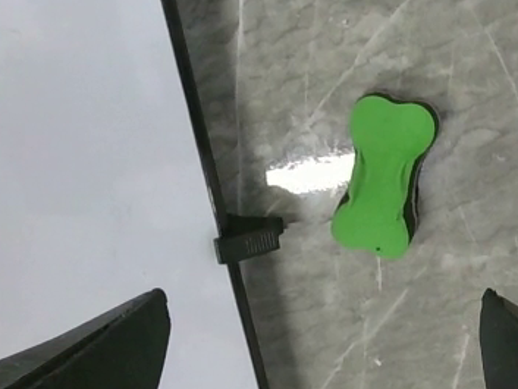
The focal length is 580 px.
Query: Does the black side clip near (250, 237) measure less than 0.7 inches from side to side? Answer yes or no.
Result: No
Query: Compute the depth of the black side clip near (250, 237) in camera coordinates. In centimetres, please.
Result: Maybe 28 centimetres.
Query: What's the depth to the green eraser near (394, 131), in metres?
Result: It's about 0.24 metres away.
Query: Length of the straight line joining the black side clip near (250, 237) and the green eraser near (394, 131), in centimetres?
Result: I'd say 9 centimetres.
